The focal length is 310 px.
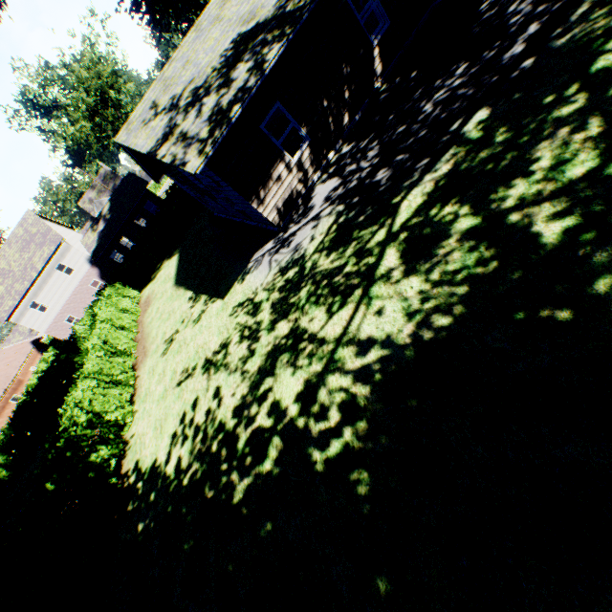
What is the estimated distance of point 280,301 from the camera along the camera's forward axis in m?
8.97

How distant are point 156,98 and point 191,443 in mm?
12286

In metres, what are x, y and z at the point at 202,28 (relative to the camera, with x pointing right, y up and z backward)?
(-3.97, 10.64, -11.72)

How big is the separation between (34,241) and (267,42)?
3799 cm

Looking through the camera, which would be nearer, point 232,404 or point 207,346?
point 232,404

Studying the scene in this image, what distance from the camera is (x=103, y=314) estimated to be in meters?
18.0

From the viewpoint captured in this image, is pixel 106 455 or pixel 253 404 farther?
pixel 106 455

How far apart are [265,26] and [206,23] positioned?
14.6 ft

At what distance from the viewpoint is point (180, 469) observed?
8.38 metres

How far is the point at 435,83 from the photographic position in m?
8.83

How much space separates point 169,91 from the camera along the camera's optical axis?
11.1 m

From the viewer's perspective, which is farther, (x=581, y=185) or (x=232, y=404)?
(x=232, y=404)

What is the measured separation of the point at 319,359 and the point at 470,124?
6273 millimetres

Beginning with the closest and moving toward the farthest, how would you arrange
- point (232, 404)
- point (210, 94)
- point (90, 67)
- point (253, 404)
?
1. point (253, 404)
2. point (232, 404)
3. point (210, 94)
4. point (90, 67)

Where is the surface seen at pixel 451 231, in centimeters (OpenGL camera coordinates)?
(278, 141, -583)

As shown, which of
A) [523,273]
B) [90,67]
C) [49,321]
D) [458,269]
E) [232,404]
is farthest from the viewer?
[90,67]

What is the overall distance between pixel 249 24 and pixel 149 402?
13799 millimetres

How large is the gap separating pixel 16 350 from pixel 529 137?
55837 millimetres

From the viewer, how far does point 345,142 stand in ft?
36.8

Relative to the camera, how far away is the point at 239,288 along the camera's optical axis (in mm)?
11531

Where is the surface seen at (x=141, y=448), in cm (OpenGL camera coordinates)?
(-581, -500, -1078)

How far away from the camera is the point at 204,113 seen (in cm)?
907

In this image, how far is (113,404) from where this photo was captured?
40.2 feet
